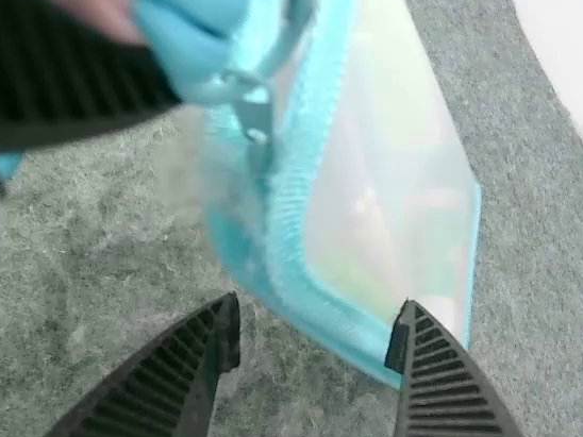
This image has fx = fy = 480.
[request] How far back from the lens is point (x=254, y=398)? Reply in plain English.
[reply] The camera sees point (x=254, y=398) at a depth of 20.8 cm.
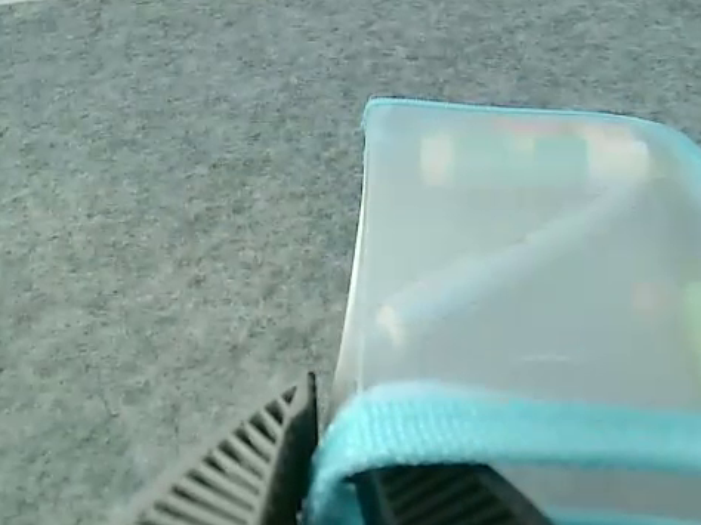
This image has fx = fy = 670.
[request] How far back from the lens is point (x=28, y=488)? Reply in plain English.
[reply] The camera sees point (x=28, y=488) at a depth of 19.8 cm.
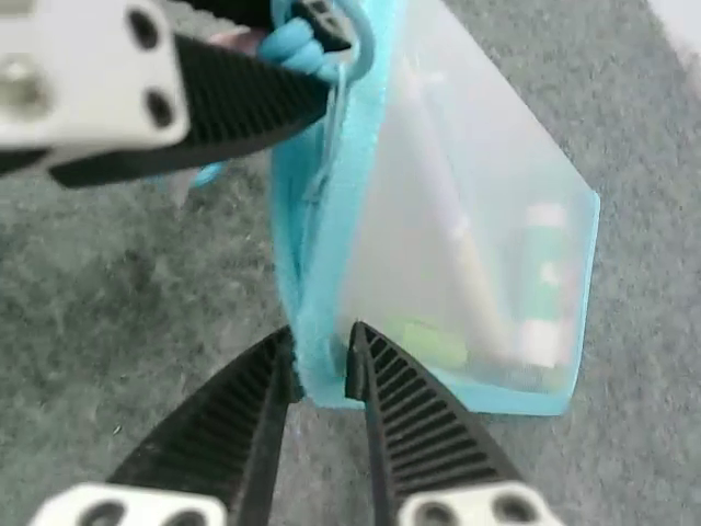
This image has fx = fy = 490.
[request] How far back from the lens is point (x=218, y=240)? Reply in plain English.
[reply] The camera sees point (x=218, y=240) at a depth of 21.3 cm.
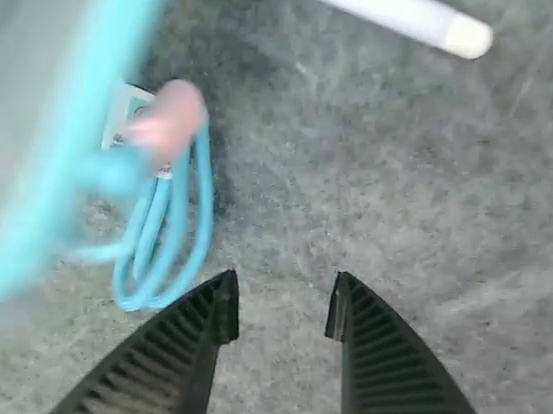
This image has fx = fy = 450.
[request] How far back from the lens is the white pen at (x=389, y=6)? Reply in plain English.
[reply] The camera sees the white pen at (x=389, y=6) at a depth of 15.0 cm.
